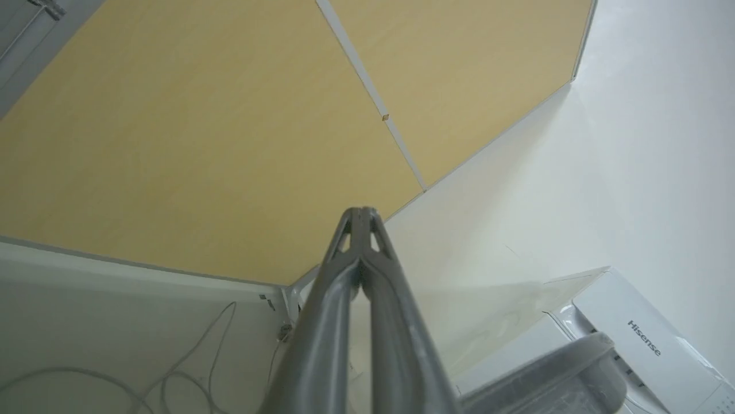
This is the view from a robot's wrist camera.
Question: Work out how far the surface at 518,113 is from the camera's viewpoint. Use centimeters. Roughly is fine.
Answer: Approx. 102 cm

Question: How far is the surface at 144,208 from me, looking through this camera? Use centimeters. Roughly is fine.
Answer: Approx. 57 cm

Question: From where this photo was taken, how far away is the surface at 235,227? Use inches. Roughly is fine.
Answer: Approx. 29 in

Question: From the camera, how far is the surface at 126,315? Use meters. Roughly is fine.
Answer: Approx. 0.65 m

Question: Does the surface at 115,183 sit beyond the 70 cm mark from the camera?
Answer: Nope

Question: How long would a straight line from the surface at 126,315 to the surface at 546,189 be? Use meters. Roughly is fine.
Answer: Approx. 1.29 m

